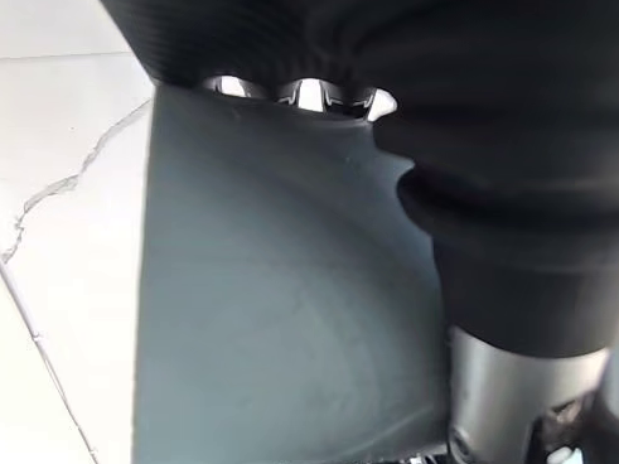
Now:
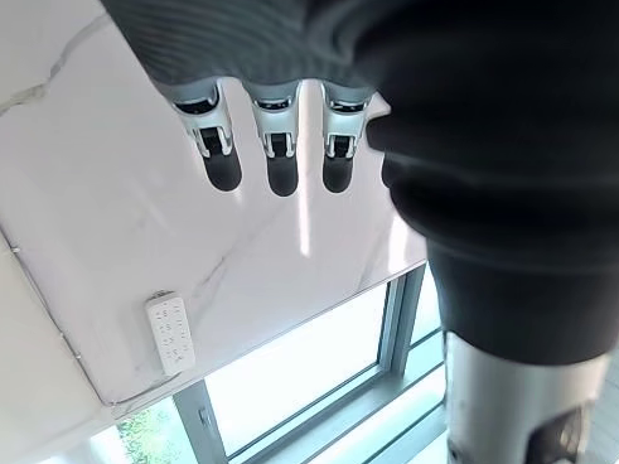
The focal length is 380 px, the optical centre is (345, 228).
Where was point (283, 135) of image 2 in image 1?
moved
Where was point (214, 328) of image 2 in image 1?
hidden
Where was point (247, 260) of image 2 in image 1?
hidden
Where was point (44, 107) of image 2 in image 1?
[75, 196]
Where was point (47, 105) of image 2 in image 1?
[78, 193]
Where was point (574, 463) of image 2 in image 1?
on the gripper
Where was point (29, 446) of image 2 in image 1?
out of view
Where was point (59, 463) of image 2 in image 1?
out of view
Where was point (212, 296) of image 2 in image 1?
hidden
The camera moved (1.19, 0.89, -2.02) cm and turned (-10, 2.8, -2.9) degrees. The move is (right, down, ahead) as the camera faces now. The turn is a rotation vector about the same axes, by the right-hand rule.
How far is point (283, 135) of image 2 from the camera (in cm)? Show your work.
Match in image 1: it moved, so can't triangulate
Estimated depth ≈ 16.8 cm
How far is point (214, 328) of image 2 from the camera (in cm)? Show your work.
Match in image 1: hidden, so can't triangulate
Estimated depth ≈ 88.0 cm
